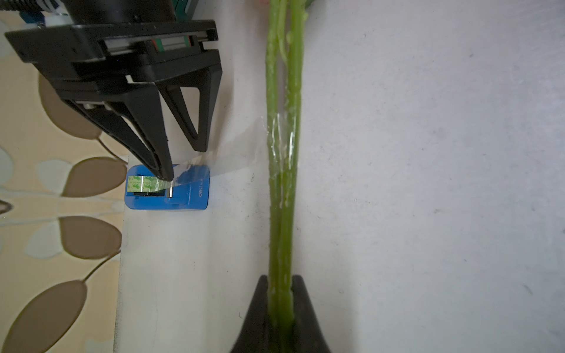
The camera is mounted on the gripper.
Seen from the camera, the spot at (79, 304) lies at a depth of 340mm.
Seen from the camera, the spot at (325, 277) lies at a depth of 154mm.
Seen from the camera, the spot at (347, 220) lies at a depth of 147mm.
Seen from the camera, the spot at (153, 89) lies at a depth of 127mm.
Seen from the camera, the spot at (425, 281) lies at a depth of 119mm.
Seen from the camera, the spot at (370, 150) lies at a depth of 142mm.
